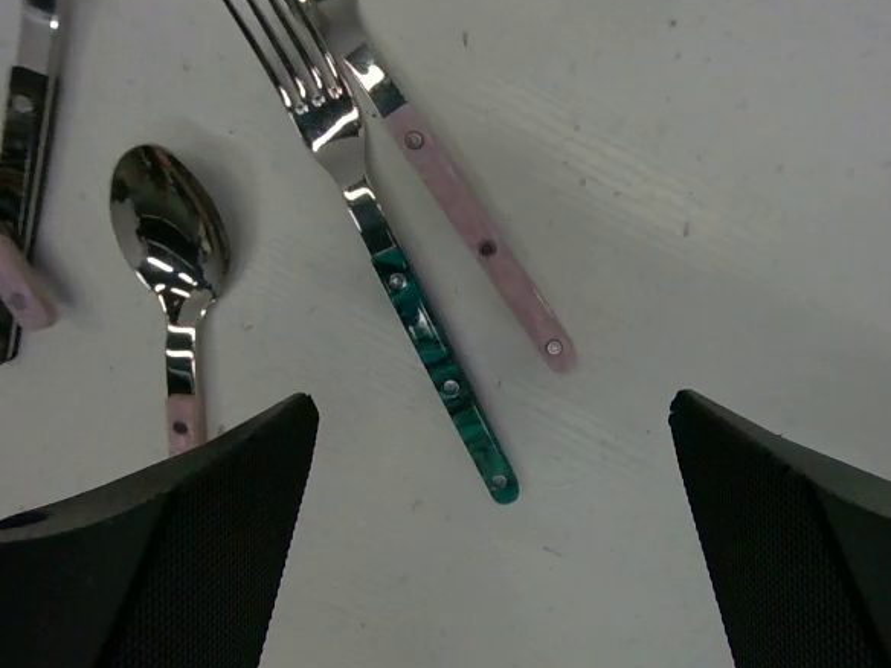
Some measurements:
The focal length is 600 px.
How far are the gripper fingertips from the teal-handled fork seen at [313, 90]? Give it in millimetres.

approximately 136 millimetres

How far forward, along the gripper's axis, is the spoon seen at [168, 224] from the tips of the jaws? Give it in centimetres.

approximately 7.3 centimetres

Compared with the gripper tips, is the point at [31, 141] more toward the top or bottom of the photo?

top

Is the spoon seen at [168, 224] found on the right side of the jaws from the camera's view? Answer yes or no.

no

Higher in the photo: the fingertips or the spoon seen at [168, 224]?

the spoon seen at [168, 224]

